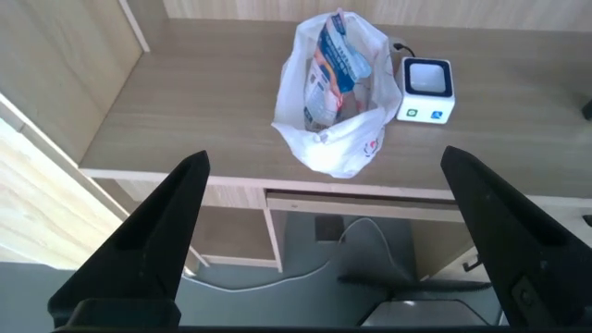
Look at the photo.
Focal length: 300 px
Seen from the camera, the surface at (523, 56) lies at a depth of 666 mm.
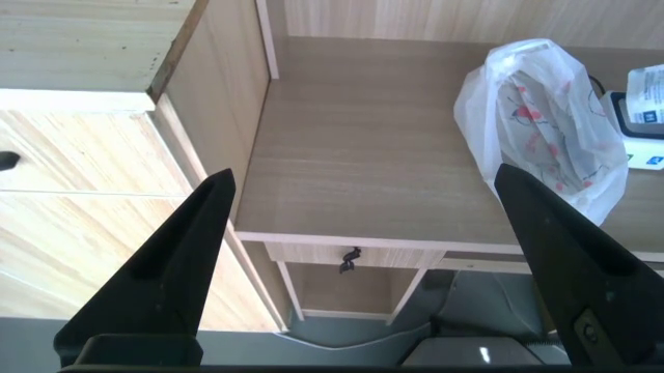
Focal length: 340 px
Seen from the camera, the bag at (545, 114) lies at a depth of 573 mm.
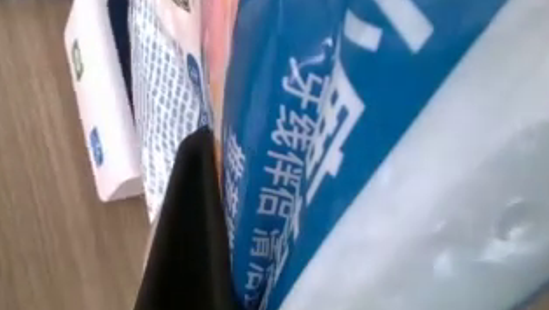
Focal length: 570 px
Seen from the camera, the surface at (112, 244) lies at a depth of 262 mm.
